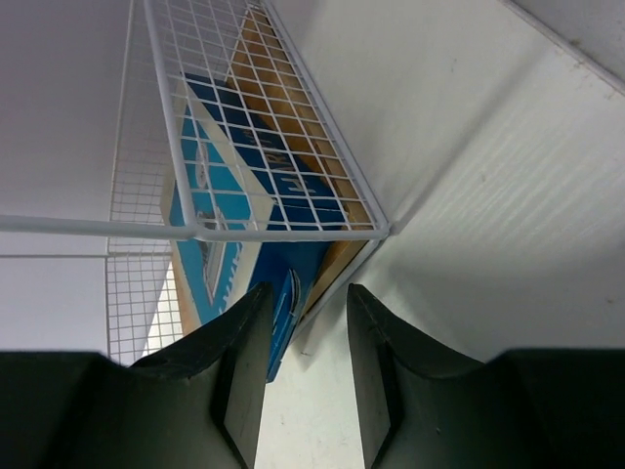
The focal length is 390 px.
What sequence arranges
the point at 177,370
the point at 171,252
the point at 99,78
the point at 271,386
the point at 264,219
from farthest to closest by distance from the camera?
1. the point at 171,252
2. the point at 99,78
3. the point at 271,386
4. the point at 264,219
5. the point at 177,370

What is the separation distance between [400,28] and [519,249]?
9.8 cm

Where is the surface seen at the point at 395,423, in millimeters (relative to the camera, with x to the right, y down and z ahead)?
(13, 29, 58)

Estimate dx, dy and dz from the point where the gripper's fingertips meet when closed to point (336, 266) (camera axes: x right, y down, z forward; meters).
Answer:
(0.014, -0.004, 0.021)

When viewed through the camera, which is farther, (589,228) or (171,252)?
(171,252)

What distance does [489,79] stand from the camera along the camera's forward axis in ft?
0.392

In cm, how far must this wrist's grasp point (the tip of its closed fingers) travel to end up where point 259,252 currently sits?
2.1

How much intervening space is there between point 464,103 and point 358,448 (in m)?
0.152

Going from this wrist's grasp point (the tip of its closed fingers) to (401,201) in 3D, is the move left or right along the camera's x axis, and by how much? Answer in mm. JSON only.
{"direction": "right", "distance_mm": 39}

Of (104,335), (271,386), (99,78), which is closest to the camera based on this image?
(271,386)

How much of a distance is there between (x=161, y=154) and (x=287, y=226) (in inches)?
9.54

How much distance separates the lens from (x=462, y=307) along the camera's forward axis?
12.8 centimetres

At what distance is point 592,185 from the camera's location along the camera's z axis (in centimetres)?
9.6

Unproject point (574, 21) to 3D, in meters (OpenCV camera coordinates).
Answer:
(0.071, -0.056, 0.102)

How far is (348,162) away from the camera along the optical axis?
17.5 centimetres

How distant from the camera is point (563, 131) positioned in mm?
101

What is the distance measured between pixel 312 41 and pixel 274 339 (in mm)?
156

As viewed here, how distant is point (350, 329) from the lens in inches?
4.82

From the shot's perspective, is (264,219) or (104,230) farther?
(264,219)

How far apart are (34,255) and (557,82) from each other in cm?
45.9

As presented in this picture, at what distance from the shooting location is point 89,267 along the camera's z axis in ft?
1.527

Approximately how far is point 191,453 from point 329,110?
0.167m

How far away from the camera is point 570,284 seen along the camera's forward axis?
10.0 centimetres

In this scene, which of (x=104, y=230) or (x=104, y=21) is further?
(x=104, y=21)

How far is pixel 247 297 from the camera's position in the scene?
0.121m

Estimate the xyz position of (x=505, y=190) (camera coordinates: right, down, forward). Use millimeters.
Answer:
(59, -13, 115)

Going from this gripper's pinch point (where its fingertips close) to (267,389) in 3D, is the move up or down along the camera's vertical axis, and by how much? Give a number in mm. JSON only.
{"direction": "down", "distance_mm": 85}
